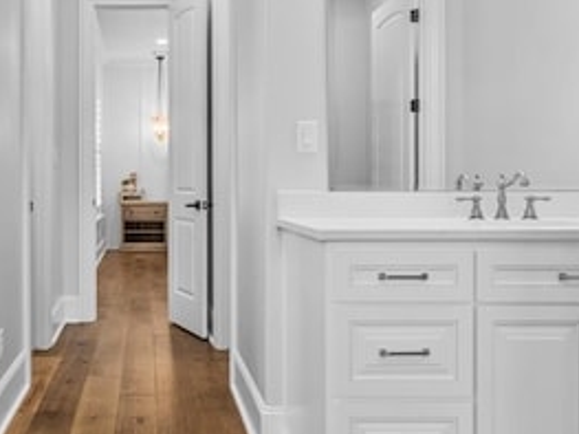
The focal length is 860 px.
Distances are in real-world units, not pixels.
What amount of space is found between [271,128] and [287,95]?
13 centimetres

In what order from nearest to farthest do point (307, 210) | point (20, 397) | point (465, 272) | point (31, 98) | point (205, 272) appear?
point (465, 272) → point (307, 210) → point (20, 397) → point (31, 98) → point (205, 272)

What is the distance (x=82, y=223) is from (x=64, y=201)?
0.19 m

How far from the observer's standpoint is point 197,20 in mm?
5230

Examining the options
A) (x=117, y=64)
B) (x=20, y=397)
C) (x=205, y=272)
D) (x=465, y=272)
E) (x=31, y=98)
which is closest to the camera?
(x=465, y=272)

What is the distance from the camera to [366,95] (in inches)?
121

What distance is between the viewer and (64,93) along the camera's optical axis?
5525mm

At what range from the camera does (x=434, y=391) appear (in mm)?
2425

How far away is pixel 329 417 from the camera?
239cm

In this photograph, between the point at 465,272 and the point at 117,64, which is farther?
the point at 117,64

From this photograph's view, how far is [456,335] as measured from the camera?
2428 millimetres

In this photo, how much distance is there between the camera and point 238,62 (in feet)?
12.4

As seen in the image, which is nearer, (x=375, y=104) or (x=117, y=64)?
(x=375, y=104)

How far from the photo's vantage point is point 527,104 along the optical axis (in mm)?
3188

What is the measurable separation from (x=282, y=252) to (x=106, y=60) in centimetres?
886

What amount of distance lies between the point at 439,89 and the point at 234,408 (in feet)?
5.14

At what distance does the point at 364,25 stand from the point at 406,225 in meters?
0.89

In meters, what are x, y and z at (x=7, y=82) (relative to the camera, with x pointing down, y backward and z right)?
(-0.56, -3.43, -1.17)

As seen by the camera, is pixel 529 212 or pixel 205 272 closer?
pixel 529 212

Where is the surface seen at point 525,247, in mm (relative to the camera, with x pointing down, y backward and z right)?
(79, -2457, 617)

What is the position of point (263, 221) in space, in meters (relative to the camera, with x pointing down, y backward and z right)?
(0.01, -3.14, -0.10)

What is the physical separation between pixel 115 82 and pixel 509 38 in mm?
8881

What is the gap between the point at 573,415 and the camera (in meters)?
2.48
